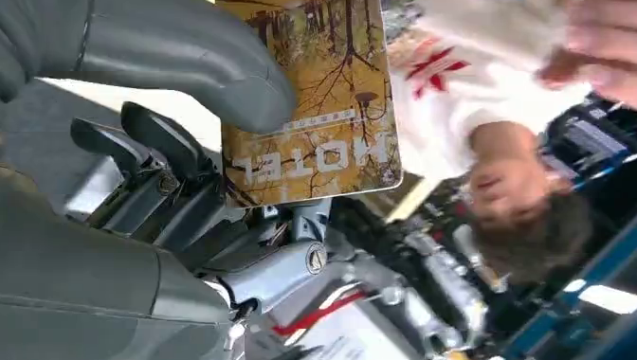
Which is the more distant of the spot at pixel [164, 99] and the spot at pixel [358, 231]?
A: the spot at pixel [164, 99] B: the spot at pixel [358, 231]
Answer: B: the spot at pixel [358, 231]
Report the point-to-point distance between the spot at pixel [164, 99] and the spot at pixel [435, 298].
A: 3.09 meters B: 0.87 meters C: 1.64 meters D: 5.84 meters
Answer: C: 1.64 meters
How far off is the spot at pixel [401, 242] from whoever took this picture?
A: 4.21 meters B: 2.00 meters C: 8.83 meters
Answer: B: 2.00 meters
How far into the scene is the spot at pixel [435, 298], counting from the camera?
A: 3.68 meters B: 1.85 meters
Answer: B: 1.85 meters
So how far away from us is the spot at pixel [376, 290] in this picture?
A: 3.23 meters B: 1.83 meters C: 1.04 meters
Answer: B: 1.83 meters
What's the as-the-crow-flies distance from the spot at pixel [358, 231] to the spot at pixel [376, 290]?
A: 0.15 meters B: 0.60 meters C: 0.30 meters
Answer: C: 0.30 meters
